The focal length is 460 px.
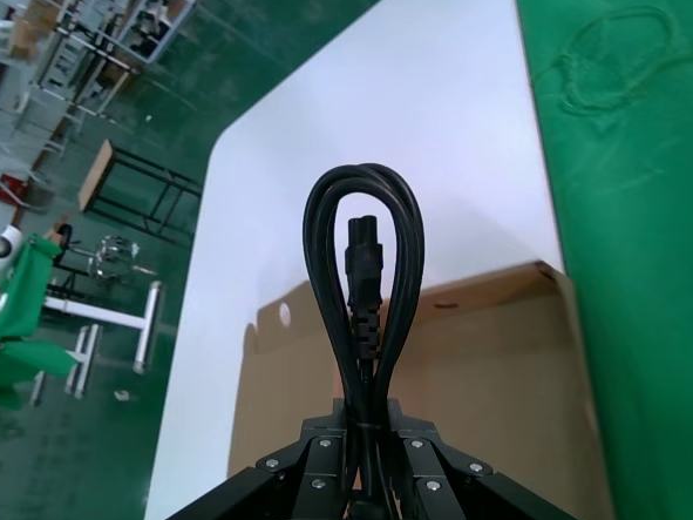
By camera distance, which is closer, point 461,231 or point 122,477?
point 461,231

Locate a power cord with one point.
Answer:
[364, 283]

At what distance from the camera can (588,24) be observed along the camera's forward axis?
355 mm

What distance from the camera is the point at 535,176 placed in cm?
35.0

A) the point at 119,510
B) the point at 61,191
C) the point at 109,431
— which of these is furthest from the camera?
the point at 61,191

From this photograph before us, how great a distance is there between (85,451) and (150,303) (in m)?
0.99

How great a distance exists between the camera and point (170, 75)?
3631 mm

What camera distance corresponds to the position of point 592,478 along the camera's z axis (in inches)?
10.29

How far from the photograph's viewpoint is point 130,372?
2.52 meters

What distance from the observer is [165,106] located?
3477 mm

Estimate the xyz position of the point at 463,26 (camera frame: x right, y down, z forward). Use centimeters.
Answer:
(11.5, -23.0, 44.9)

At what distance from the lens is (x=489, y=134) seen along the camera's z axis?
391mm

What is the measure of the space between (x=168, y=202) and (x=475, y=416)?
9.329 ft

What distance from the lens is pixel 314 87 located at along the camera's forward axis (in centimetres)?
60.9

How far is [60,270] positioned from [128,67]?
1.78 metres

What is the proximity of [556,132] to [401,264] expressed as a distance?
0.27m

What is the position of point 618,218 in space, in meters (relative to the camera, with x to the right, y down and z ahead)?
(0.179, -0.027, 0.301)

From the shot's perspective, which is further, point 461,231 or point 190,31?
point 190,31
